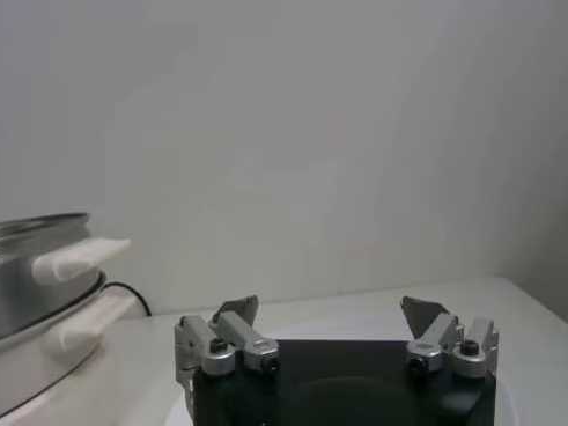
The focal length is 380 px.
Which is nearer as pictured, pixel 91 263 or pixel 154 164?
pixel 91 263

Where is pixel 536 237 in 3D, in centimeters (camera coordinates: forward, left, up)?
(61.6, -43.4, -4.3)

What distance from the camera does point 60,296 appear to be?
33.4 cm

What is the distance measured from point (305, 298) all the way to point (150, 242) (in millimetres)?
292

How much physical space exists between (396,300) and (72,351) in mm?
449

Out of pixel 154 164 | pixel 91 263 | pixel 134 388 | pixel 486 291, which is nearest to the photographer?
pixel 91 263

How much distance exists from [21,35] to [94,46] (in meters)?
0.128

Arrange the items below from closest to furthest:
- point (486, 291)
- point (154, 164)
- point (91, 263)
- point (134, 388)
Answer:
1. point (91, 263)
2. point (134, 388)
3. point (486, 291)
4. point (154, 164)

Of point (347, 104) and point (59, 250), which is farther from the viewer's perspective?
point (347, 104)

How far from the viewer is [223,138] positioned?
64.1cm

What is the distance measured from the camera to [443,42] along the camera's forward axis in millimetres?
573

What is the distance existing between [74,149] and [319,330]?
0.526m

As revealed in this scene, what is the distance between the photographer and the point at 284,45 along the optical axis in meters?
0.600

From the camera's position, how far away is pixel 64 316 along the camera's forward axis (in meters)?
0.331

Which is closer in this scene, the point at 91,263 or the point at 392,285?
the point at 91,263

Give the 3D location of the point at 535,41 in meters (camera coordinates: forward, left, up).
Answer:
(0.559, -0.392, 0.268)

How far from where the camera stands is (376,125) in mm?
606

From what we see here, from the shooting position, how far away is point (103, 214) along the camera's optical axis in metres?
0.702

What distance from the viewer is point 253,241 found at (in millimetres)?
666

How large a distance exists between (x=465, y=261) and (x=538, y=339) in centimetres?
21.9

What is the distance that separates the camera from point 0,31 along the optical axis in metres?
0.670

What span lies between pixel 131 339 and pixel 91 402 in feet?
0.902

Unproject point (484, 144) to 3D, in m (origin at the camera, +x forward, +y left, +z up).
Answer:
(0.595, -0.328, 0.113)
